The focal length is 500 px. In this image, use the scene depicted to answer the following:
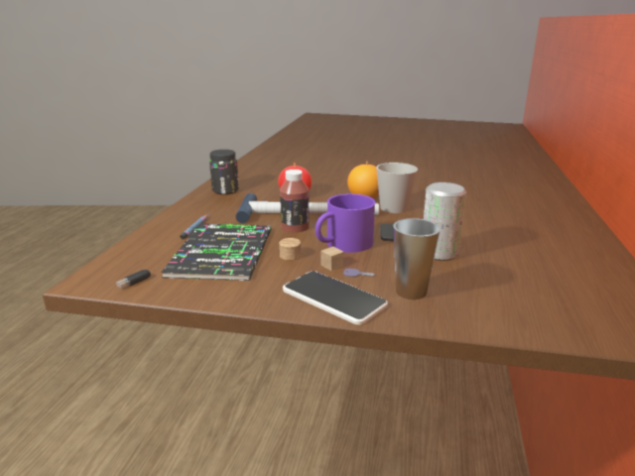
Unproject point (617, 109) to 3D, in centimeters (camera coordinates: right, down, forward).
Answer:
(61.7, -26.4, 98.9)

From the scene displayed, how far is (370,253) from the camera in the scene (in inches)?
34.35

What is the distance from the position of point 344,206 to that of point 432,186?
0.176 metres

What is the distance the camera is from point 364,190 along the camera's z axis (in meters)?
1.091

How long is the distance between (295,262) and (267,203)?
232 mm

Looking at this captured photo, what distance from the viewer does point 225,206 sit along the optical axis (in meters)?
1.089

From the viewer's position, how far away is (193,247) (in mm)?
874

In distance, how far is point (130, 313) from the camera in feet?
2.398

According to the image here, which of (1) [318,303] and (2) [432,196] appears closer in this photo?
(1) [318,303]

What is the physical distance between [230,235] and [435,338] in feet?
1.448

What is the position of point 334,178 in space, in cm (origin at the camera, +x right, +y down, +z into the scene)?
(4.5, -15.5, 128.7)

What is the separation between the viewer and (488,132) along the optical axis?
6.005 ft

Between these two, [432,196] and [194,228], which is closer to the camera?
[432,196]

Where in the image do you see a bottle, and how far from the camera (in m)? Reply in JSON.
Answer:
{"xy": [294, 203], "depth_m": 0.934}

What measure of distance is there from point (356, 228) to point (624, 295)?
1.418 ft

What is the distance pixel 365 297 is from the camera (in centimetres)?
71.7

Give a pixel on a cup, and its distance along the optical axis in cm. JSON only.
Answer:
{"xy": [414, 256], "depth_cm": 69.1}

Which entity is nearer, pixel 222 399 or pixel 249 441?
pixel 249 441

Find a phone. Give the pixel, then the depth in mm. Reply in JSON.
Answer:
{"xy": [336, 297], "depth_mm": 720}

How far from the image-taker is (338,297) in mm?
720
